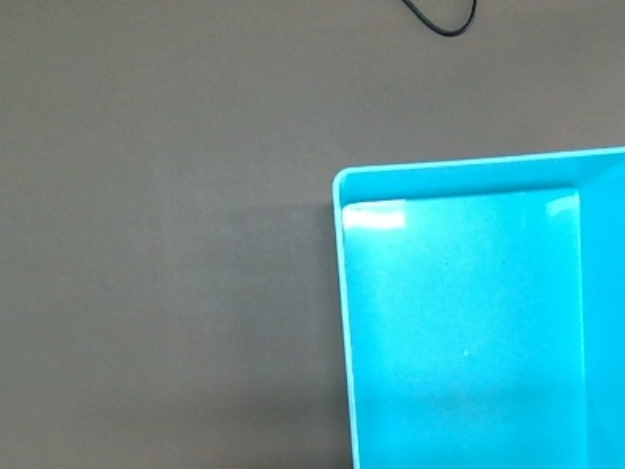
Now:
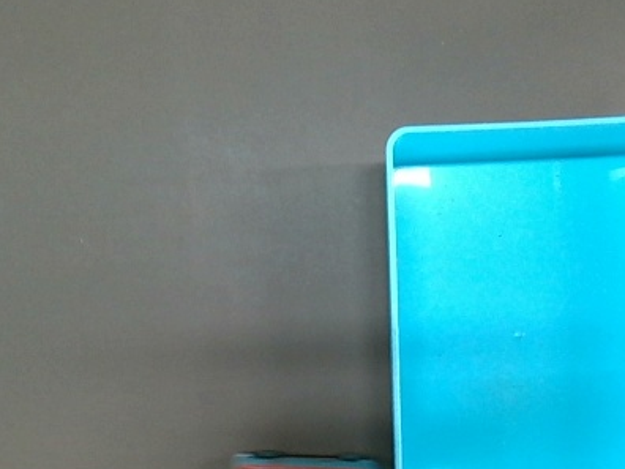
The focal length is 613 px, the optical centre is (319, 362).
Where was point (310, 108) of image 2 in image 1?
[269, 154]
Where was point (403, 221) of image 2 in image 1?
[354, 253]
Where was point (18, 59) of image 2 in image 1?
[5, 118]
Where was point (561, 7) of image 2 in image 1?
[488, 62]
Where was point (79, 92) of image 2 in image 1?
[61, 146]
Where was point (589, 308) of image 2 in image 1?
[531, 327]
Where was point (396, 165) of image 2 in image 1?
[344, 202]
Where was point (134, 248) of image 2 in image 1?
[112, 284]
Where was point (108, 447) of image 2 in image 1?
out of view
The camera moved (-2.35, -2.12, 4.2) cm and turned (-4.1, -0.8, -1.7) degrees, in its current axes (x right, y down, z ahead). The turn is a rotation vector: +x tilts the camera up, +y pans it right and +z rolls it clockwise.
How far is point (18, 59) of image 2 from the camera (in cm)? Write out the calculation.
Match in image 1: (5, 118)
Lens distortion: small
Without the rotation = (5, 118) rotated by (4.1, 0.8, 1.7) degrees = (14, 58)
Shift in x = 14 - 18 = -4 px, too small to triangulate
Depth ≈ 49.2 cm
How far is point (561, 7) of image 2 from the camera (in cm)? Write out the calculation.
Match in image 1: (488, 62)
Lens distortion: small
Without the rotation = (488, 62) rotated by (4.1, 0.8, 1.7) degrees = (514, 10)
Shift in x = 514 - 561 = -47 px
Pixels from centre = 514 - 319 = 195 px
Depth = (focal length × move right - pixels from centre × move ahead) / shift = (613 × (-2.35) - 195 × 4.2) / (-47) = (-1440.55 - 819) / (-47) = -2259.55 / (-47) = 48.1 cm
